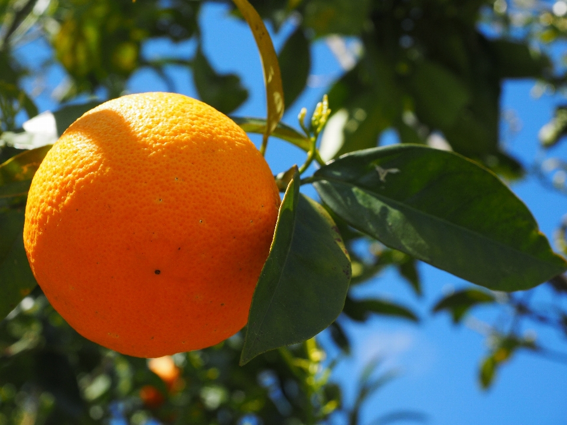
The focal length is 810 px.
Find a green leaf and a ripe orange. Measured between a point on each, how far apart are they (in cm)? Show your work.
Green leaf: at (297, 277), depth ≈ 22.9 cm
Ripe orange: at (151, 224), depth ≈ 22.7 cm
Offset in the image plane ≈ 4.4 cm
Depth offset = 22.9 - 22.7 = 0.2 cm
Straight-line distance = √(offset in the image plane² + depth offset²) = √(4.4² + 0.2²) = 4.4 cm
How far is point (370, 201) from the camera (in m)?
0.257
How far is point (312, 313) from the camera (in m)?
0.221
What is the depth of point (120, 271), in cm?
22.9
